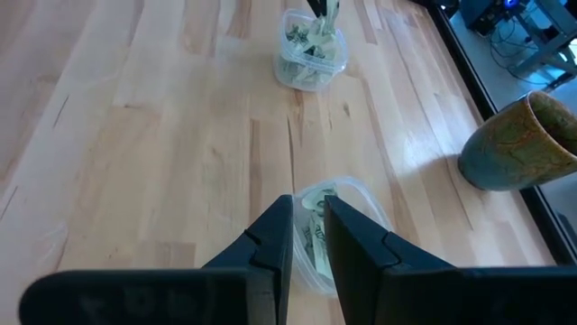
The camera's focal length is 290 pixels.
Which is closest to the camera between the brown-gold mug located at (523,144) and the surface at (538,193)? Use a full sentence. Between the brown-gold mug located at (523,144) and the surface at (538,193), the one that comes first in depth is the brown-gold mug located at (523,144).
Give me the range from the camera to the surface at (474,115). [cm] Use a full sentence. The surface at (474,115) lies at roughly 48.6 centimetres from the camera.
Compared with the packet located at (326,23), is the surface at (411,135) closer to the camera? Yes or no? No
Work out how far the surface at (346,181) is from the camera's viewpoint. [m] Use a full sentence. The surface at (346,181) lies at roughly 0.246 metres from the camera.
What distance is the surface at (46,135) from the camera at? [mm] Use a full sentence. Seen from the camera, the surface at (46,135) lies at a depth of 231 millimetres.
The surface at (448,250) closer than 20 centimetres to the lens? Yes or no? No
